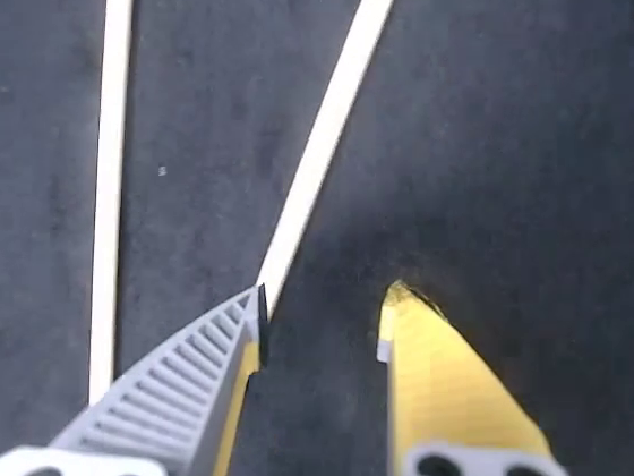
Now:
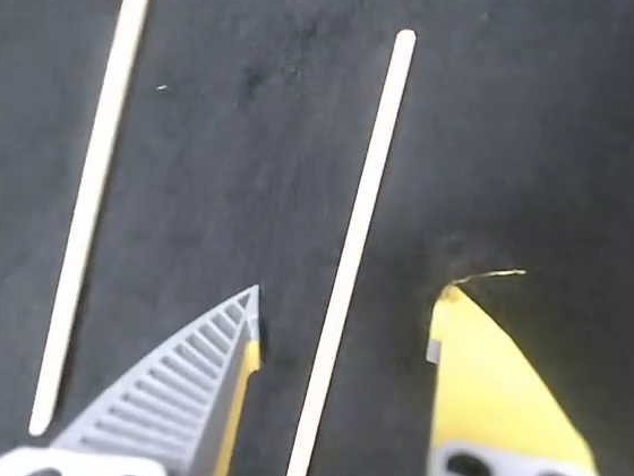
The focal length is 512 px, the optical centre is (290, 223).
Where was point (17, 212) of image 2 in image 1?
[28, 344]
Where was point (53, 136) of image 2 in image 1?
[52, 254]
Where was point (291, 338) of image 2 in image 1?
[365, 447]
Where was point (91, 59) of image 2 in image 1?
[78, 159]
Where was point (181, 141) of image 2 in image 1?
[198, 237]
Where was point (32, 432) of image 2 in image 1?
out of view
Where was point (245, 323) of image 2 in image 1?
on the gripper
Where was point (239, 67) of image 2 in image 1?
[252, 140]
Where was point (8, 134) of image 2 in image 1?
[1, 259]
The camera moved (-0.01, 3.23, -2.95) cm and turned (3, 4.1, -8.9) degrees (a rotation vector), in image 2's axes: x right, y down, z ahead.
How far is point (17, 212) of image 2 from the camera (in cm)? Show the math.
Same point in image 1: (28, 344)
Lens distortion: small
Without the rotation = (28, 344) rotated by (-3, -4.1, 8.9) degrees = (-42, 331)
Parallax in y = 331 − 212 = 119 px
Pixels from centre = 331 − 223 = 108 px
Depth = (focal length × move down − pixels from centre × move ahead) / parallax = (512 × 3.23 − 108 × (-2.95)) / 119 = (1653.76 − (-318.6)) / 119 = 1972.36 / 119 = 16.6 cm
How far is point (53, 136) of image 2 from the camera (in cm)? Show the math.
Same point in image 1: (52, 254)
Lens distortion: small
Without the rotation = (52, 254) rotated by (-3, -4.1, 8.9) degrees = (1, 241)
Parallax in y = 241 − 136 = 105 px
Pixels from centre = 241 − 223 = 18 px
Depth = (focal length × move down − pixels from centre × move ahead) / parallax = (512 × 3.23 − 18 × (-2.95)) / 105 = (1653.76 − (-53.1)) / 105 = 1706.86 / 105 = 16.3 cm
